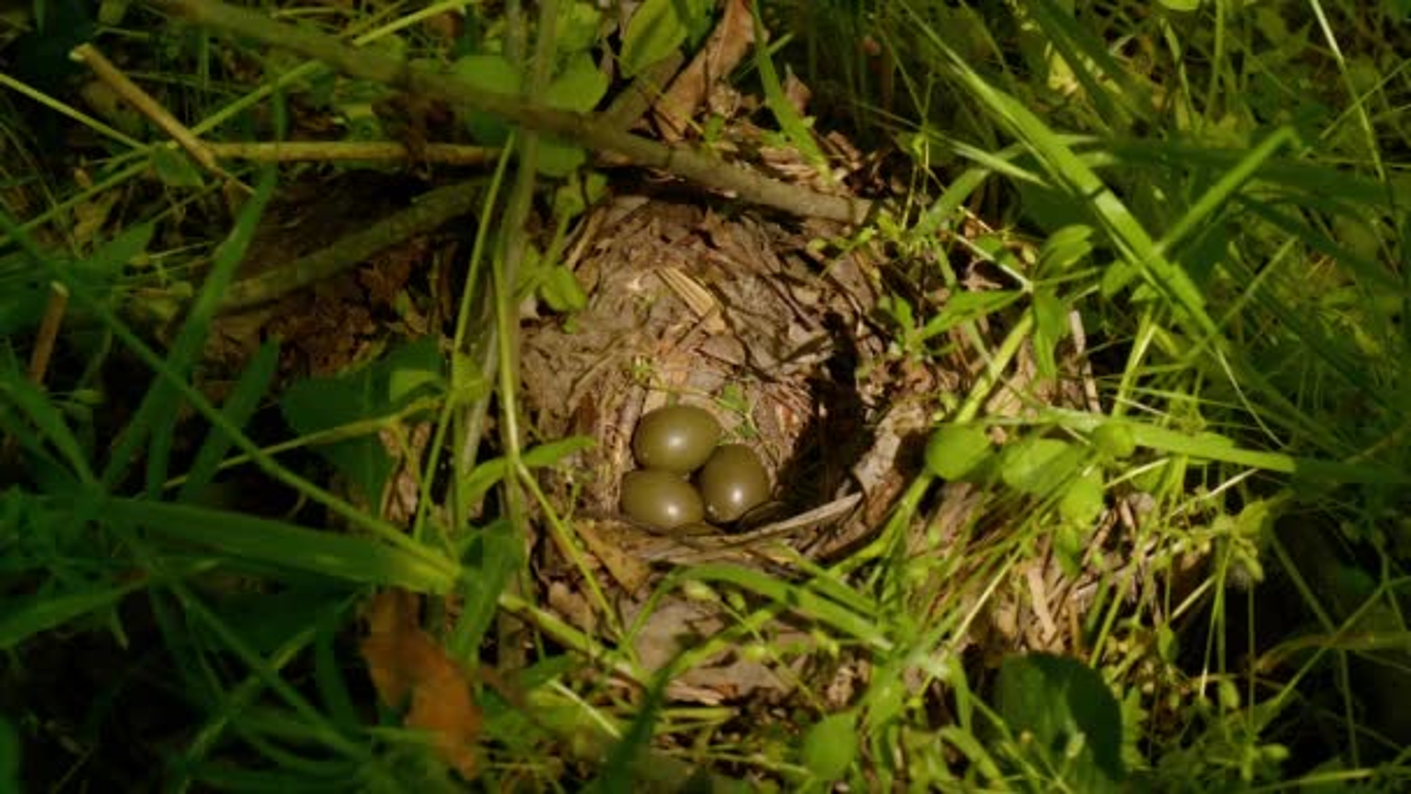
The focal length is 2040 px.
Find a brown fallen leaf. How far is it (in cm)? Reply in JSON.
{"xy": [421, 679], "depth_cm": 55.5}
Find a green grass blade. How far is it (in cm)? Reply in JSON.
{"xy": [288, 546], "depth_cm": 57.3}
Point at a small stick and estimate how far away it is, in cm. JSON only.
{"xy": [349, 152], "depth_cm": 67.7}
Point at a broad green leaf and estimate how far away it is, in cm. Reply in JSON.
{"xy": [486, 583], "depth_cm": 58.5}
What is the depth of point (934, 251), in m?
0.68
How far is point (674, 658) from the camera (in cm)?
61.5
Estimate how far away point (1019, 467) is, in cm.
62.1
